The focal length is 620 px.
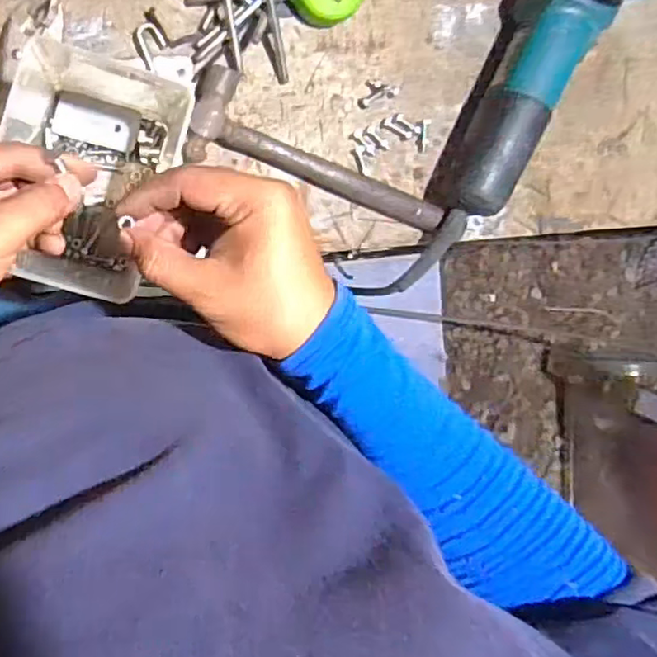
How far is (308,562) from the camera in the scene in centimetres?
23.6

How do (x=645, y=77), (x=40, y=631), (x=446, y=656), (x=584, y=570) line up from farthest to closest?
(x=645, y=77), (x=584, y=570), (x=446, y=656), (x=40, y=631)

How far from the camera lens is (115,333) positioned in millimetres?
345

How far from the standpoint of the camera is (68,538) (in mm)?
203

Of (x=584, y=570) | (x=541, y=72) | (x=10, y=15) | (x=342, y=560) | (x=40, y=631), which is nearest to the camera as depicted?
(x=40, y=631)

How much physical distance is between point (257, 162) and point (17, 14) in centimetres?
25.5

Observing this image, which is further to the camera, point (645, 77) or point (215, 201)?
point (645, 77)

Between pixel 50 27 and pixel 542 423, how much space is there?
59.08 inches

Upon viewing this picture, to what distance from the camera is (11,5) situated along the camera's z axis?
48.5 cm

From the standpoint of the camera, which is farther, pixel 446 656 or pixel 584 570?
pixel 584 570

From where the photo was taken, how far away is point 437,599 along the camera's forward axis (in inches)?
8.90

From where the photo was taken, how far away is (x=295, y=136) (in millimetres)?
587

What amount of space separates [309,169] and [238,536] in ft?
1.341

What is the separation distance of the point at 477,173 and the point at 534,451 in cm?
125.2

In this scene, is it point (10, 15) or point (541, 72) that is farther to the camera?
point (541, 72)

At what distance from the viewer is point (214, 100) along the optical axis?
53.5 centimetres

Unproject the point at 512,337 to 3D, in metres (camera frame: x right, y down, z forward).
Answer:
(0.415, 0.013, 1.646)

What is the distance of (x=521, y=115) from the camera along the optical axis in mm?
578

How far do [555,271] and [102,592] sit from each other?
157.9cm

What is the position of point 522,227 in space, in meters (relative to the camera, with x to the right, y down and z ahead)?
(0.182, -0.105, 0.675)

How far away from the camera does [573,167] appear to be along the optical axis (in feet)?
2.210

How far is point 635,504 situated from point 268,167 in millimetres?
1475

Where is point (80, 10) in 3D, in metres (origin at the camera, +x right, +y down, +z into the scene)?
(-0.225, -0.291, 0.506)
